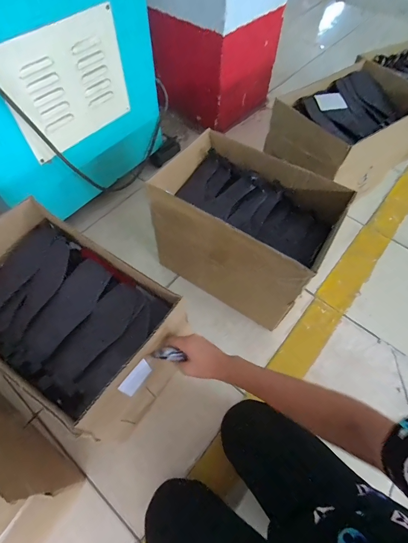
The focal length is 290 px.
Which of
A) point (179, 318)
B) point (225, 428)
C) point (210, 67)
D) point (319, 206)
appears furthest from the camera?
point (210, 67)

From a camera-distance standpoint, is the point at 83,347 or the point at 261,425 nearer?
the point at 83,347

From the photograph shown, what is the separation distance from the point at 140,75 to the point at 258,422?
1060 mm

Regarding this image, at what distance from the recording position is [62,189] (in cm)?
89.3

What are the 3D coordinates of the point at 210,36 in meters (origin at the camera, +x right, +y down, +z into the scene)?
(0.023, -0.872, 1.087)

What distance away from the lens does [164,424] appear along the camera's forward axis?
794 millimetres

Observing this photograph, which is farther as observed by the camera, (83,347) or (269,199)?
(269,199)

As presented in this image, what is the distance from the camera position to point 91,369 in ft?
1.811

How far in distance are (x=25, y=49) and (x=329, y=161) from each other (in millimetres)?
803

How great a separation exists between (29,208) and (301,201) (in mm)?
684

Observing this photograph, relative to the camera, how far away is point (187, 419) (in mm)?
790

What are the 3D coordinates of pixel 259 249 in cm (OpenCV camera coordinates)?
(12.3, -5.0, 65.3)

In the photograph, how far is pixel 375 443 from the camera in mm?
372

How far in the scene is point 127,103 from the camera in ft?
3.112

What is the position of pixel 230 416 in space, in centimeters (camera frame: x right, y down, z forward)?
(6.3, 34.8, 70.3)

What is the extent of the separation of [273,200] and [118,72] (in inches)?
23.31

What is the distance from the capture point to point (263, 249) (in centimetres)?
64.6

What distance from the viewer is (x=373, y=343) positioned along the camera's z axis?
895 mm

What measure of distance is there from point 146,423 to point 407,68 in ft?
5.152

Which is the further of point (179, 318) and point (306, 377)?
point (306, 377)

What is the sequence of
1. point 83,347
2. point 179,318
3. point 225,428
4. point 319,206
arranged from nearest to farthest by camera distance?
1. point 83,347
2. point 179,318
3. point 225,428
4. point 319,206

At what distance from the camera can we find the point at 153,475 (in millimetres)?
747

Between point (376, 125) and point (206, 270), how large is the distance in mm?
738
